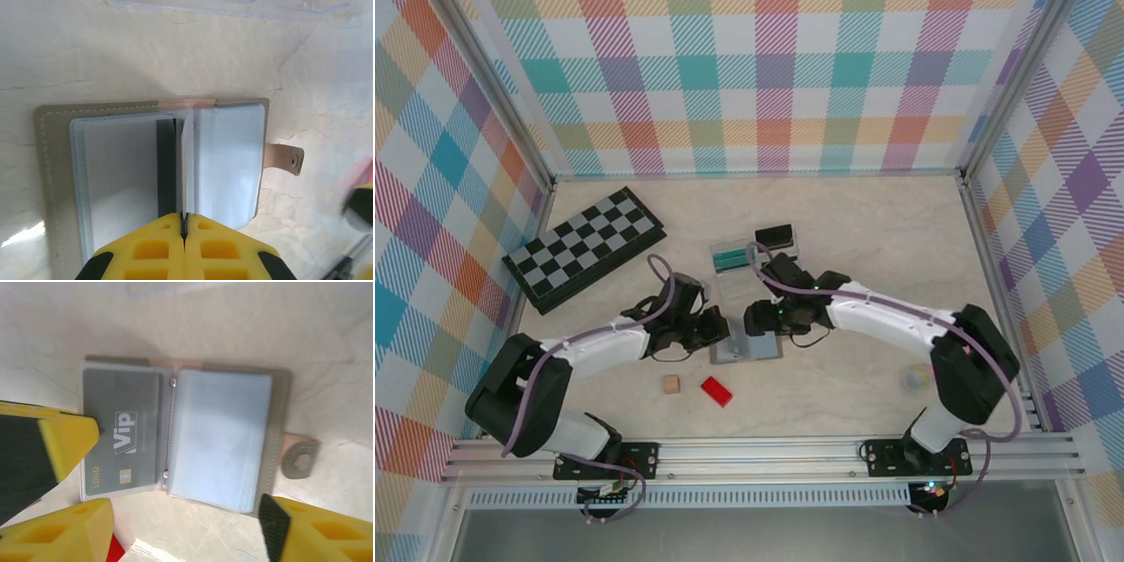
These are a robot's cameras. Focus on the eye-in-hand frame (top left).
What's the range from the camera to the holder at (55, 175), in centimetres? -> 10.1
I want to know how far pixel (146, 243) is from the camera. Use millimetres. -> 70
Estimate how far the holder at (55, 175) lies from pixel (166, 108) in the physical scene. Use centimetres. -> 6.5
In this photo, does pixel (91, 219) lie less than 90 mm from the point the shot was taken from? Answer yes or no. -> No.
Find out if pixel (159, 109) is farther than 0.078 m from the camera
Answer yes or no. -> Yes.
